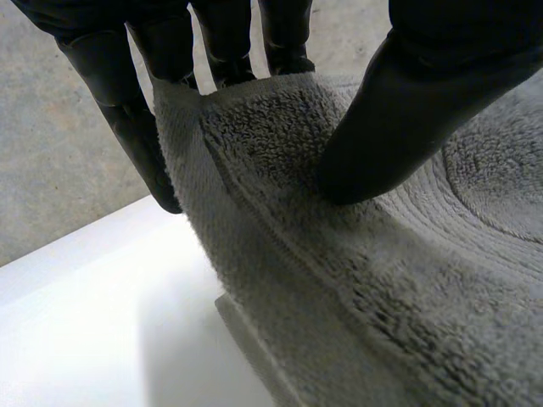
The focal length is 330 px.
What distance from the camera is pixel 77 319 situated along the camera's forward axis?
24.9 cm

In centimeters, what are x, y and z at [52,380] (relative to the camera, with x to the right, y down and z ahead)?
(-12.9, 10.2, 19.4)

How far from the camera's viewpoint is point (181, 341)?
184 millimetres

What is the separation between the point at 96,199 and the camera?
0.500 m

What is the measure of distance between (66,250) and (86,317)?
0.216m

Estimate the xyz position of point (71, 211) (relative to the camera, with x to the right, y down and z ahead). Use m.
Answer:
(-0.296, 0.008, 0.489)

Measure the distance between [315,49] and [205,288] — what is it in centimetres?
51.9

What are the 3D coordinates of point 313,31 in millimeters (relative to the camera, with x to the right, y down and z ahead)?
(73, -311, 589)

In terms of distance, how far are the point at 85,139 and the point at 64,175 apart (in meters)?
0.059

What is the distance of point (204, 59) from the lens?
518mm

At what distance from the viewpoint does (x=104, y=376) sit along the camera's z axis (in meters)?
0.180

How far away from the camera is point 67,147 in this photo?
46.6 centimetres

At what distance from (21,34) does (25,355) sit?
0.396 metres

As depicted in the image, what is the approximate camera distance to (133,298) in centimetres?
24.8

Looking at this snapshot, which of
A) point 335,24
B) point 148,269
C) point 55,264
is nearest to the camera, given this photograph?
point 148,269

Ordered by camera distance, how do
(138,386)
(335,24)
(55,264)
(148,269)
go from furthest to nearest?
(335,24), (55,264), (148,269), (138,386)

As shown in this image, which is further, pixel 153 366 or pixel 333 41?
pixel 333 41

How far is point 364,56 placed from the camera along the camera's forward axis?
2.124 feet

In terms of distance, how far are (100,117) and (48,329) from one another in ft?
1.066

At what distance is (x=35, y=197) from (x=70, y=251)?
11.9 centimetres

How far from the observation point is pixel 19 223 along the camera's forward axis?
0.463 metres

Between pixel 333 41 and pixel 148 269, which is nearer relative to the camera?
pixel 148 269

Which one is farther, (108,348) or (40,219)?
(40,219)
